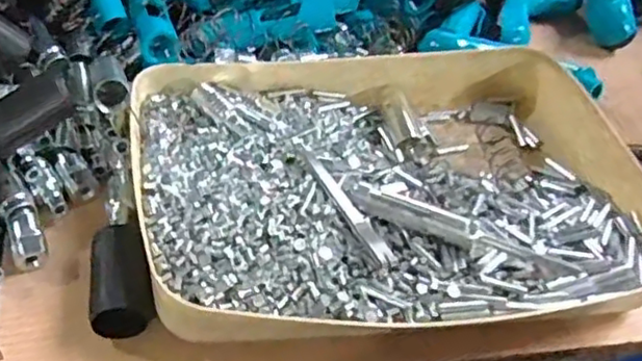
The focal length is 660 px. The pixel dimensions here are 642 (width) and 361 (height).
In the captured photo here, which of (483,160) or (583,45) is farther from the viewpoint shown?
(583,45)

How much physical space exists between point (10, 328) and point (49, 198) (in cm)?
9.0

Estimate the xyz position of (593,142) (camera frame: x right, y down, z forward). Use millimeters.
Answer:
(194, -29, 517)

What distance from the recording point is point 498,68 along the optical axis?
559 millimetres

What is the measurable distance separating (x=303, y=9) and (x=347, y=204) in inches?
7.55

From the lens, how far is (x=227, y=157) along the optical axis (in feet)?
1.535

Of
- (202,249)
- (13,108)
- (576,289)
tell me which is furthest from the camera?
(13,108)

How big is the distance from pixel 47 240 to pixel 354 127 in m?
0.246

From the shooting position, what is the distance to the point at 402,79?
54.7cm

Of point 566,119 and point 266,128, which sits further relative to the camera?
point 566,119

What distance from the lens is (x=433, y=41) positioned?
0.579 metres

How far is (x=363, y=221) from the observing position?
1.375ft

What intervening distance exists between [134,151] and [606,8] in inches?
18.98

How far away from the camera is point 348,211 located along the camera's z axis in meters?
0.422

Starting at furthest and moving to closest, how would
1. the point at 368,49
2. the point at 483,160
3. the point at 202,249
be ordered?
the point at 368,49 > the point at 483,160 > the point at 202,249

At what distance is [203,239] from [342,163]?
137mm

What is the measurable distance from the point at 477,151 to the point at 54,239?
319 millimetres

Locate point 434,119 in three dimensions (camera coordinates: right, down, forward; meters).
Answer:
(0.088, -0.050, 0.550)

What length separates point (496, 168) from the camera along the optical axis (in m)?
0.510

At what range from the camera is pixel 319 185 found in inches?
17.25

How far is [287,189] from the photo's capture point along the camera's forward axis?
0.438 metres

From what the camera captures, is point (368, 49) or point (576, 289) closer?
point (576, 289)

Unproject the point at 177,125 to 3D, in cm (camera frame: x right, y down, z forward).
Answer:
(-10.5, -4.0, 47.3)
